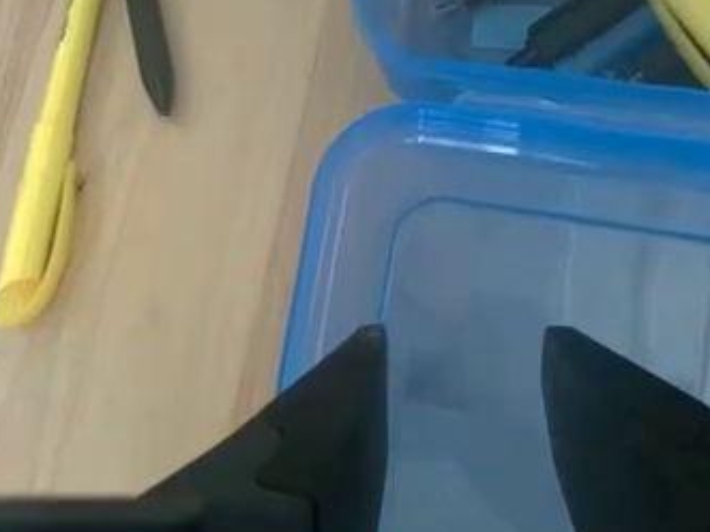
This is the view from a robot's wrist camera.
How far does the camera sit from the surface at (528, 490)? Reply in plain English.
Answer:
The depth of the surface at (528, 490) is 180 millimeters.
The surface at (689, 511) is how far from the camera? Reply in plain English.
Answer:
From the viewpoint of this photo, the surface at (689, 511) is 64 millimeters away.
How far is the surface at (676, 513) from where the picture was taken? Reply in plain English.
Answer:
The camera depth at the surface at (676, 513) is 66 millimeters.
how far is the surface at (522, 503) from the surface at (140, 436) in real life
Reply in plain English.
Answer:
The distance from the surface at (140, 436) to the surface at (522, 503) is 106 millimeters.
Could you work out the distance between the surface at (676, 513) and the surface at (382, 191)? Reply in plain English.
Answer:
Straight-line distance, the surface at (676, 513) to the surface at (382, 191): 139 millimeters.
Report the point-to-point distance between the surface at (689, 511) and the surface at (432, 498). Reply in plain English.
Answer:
Taking depth into account, the surface at (689, 511) and the surface at (432, 498) are 126 millimeters apart.
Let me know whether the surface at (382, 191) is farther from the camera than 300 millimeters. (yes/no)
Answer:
No
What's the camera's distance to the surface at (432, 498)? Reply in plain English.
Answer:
From where the picture was taken, the surface at (432, 498) is about 183 millimeters away.
